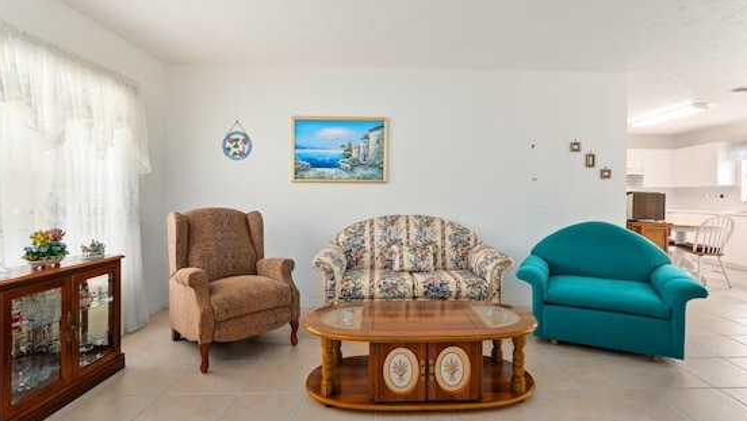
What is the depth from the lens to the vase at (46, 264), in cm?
223.4
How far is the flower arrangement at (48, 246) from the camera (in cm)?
227.1
